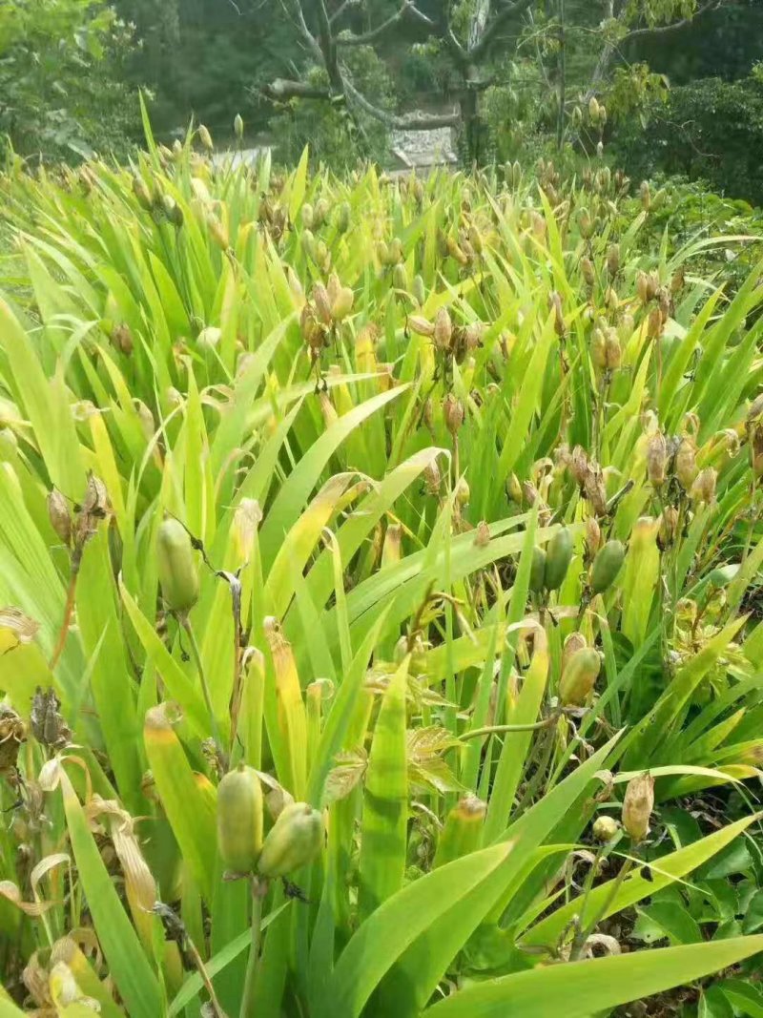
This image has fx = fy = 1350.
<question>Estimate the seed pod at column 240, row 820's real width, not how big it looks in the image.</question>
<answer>0.019 meters.</answer>
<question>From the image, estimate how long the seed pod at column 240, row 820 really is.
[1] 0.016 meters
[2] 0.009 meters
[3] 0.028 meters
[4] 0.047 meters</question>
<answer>[4]</answer>
